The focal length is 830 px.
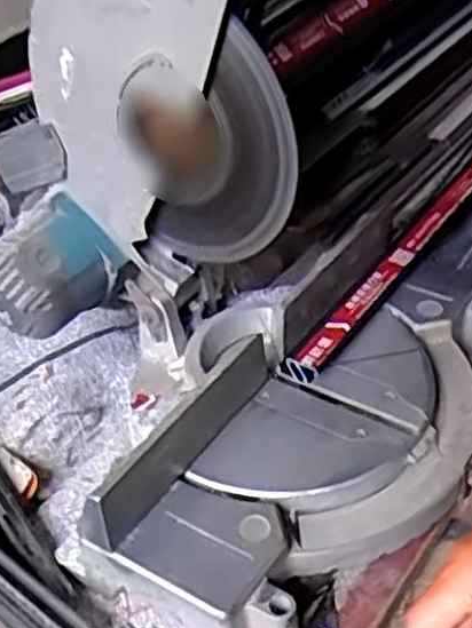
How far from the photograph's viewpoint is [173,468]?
0.682 m

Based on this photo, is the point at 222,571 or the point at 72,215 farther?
the point at 72,215

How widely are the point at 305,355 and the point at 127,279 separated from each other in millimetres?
177

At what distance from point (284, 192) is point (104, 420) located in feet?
1.143

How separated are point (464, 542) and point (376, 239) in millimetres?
514

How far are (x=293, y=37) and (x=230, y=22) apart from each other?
66.3cm

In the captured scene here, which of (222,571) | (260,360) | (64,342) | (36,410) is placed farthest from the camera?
(64,342)

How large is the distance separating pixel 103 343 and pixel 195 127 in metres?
0.351

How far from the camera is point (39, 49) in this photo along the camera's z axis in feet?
2.308

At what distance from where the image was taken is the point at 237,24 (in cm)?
61.1

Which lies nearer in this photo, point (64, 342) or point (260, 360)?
point (260, 360)

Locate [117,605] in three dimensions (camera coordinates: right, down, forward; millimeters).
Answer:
(-99, 243, 677)

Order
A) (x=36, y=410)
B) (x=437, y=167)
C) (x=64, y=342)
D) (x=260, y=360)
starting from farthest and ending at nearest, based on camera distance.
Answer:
(x=437, y=167) → (x=64, y=342) → (x=36, y=410) → (x=260, y=360)

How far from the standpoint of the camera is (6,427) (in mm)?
843

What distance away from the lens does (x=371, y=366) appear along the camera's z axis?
785 millimetres

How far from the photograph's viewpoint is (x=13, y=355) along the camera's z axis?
3.143 ft

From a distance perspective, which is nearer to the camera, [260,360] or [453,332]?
[260,360]

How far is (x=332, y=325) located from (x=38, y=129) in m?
0.320

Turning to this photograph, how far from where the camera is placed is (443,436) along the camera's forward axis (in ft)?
2.414

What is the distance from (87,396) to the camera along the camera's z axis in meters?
0.877

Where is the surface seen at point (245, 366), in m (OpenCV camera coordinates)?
(0.009, 0.047, 0.734)

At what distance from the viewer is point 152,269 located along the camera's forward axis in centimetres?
79.2

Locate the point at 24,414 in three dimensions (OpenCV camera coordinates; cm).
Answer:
(-21.4, 10.3, 84.8)
